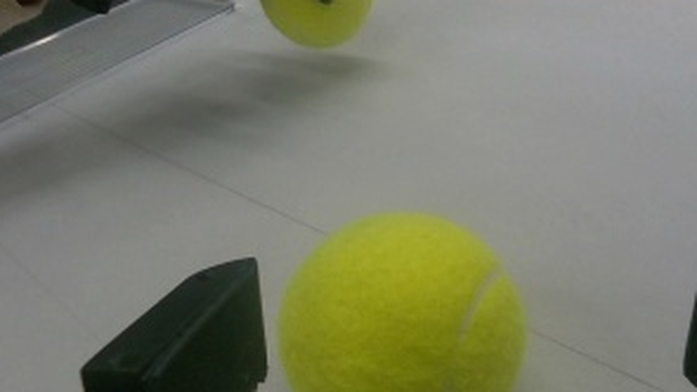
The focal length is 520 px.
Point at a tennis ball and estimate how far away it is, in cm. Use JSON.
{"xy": [400, 322], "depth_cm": 12.0}
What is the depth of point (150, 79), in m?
0.387
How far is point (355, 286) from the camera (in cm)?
12.3
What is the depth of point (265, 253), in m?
0.228
